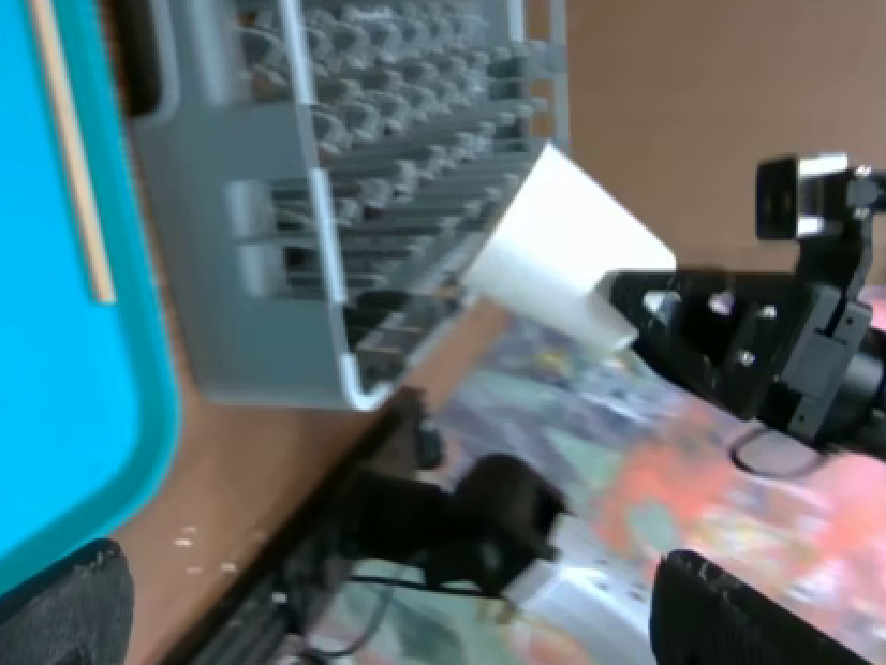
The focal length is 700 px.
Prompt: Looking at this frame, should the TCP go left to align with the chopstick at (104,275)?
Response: yep

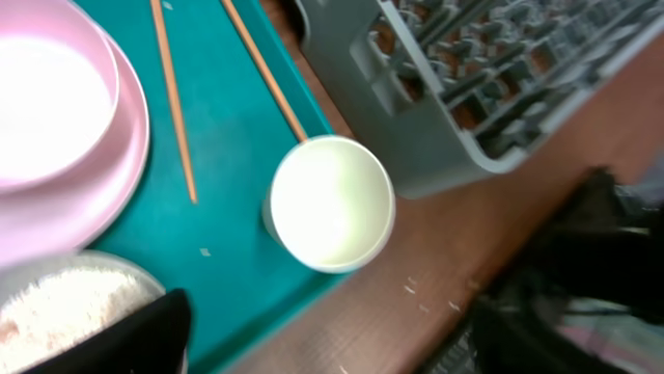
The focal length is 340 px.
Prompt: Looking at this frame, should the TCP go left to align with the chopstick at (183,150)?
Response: yep

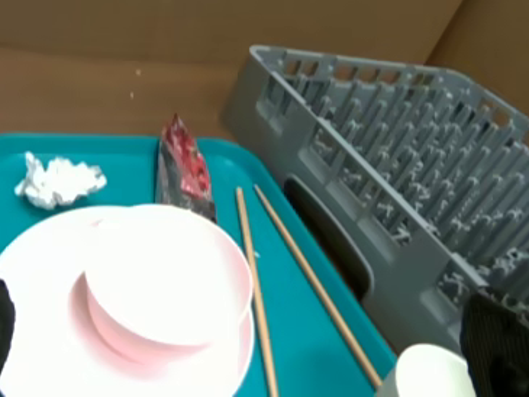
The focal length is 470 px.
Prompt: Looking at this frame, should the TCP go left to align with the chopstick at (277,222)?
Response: nope

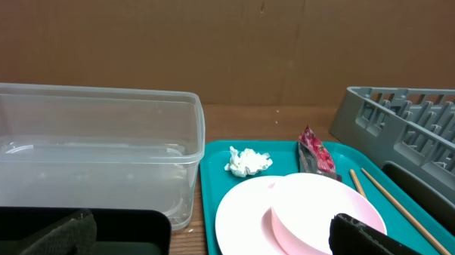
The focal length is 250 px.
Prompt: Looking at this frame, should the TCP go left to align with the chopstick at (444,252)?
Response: nope

